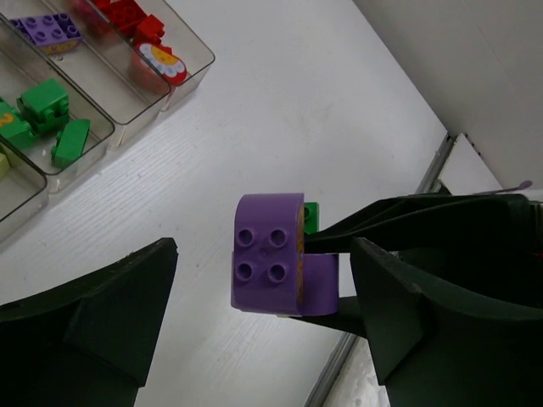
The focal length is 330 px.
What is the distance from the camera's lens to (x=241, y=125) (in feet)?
1.547

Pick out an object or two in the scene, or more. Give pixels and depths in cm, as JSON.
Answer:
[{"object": "purple brick", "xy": [270, 263], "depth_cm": 14.8}, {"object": "containers", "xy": [188, 85], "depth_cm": 39.5}, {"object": "table", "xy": [280, 118], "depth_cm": 51.3}]

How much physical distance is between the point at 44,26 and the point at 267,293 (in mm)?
382

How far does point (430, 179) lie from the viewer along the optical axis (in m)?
0.689

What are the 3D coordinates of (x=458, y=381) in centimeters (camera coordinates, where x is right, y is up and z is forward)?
(3.8, -3.6, 6.8)

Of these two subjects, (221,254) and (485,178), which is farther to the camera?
(485,178)

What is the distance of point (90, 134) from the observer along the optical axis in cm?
35.7

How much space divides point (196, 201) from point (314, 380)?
27.7 centimetres

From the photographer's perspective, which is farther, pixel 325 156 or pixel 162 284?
pixel 325 156

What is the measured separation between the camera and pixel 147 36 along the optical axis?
15.44 inches

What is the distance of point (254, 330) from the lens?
40.4 cm

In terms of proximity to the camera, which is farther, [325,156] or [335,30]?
[335,30]

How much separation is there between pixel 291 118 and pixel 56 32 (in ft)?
1.037

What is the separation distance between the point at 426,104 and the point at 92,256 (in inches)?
29.03

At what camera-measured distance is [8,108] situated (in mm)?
287

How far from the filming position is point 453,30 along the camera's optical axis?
26.67 inches

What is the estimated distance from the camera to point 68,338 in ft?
0.243

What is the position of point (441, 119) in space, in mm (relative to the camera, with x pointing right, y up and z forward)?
(412, 217, 810)
